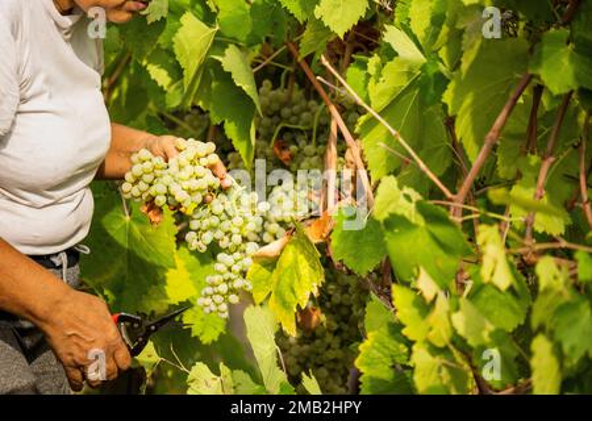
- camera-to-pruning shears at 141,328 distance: 203 cm
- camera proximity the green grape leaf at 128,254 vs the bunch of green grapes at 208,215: the bunch of green grapes
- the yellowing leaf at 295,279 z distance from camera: 198 cm
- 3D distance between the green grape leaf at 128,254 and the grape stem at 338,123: 40 cm
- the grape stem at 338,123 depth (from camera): 207 cm
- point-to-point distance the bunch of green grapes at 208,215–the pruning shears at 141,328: 19 cm
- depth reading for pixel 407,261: 161 cm
